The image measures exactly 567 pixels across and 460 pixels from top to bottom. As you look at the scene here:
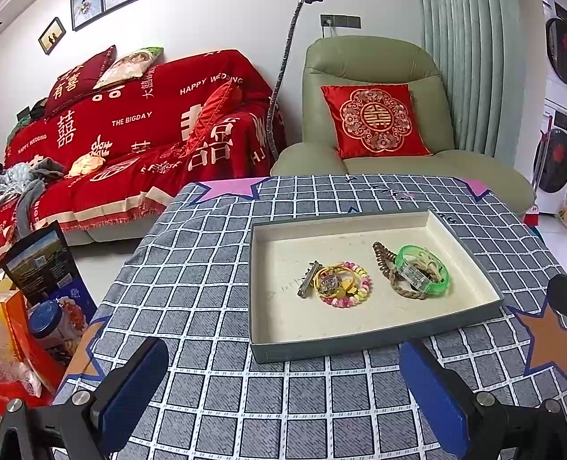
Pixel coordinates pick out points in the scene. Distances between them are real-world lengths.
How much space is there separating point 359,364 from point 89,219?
1373mm

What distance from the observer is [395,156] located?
103.4 centimetres

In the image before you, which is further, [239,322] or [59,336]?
[59,336]

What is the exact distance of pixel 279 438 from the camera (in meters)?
0.180

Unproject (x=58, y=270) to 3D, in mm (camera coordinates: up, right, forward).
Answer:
(-76, -517, 474)

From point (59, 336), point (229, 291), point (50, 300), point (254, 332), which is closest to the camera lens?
point (254, 332)

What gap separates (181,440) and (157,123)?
5.459ft

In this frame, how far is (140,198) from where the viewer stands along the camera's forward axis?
105.1 cm

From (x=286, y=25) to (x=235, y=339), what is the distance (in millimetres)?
1825

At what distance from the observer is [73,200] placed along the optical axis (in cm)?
111.0

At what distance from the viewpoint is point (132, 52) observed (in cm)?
138.8

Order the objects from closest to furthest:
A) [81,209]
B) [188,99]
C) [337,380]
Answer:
[337,380], [81,209], [188,99]

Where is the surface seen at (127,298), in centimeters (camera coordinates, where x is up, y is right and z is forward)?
(-8.9, -21.5, 32.9)

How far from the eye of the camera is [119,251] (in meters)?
1.286

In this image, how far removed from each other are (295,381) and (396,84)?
133.5 cm

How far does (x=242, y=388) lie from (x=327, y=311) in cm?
12.4

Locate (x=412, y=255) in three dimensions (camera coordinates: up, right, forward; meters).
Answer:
(-0.030, 0.167, 0.330)

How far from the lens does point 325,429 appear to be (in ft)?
0.603

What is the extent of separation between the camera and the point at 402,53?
3.661 ft

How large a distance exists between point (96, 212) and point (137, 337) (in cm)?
112.1

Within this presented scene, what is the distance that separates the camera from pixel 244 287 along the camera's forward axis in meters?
0.338

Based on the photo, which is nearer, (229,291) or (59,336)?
(229,291)

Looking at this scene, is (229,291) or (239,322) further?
(229,291)
